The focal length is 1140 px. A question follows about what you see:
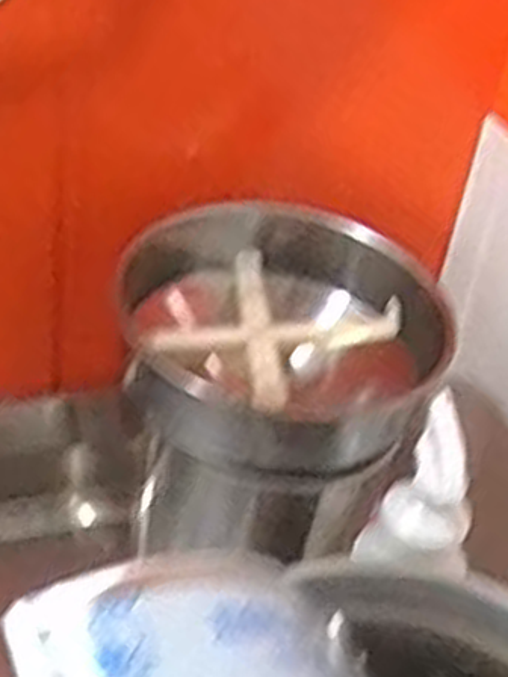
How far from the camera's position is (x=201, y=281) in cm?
94.1

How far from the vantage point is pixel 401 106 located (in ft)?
3.333

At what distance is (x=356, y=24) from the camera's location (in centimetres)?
96.7

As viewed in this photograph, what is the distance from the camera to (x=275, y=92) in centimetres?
98.8

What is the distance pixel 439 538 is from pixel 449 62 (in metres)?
0.423

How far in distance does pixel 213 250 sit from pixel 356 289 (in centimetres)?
13.0

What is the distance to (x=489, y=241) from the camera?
105.6 centimetres

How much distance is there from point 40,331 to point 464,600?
0.451m

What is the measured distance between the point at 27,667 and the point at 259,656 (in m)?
0.112

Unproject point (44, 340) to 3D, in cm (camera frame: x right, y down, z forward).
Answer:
(-18.7, 0.3, 101.4)

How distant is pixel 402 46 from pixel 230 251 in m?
0.222

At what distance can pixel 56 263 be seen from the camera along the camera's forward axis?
97.0 centimetres

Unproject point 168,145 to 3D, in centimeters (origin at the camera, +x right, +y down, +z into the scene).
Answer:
(-7.2, -15.9, 97.7)

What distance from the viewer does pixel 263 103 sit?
39.12 inches

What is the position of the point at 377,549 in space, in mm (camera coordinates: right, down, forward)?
(88, 152, 810)

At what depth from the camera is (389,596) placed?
0.772 m

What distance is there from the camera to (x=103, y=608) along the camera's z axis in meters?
0.527
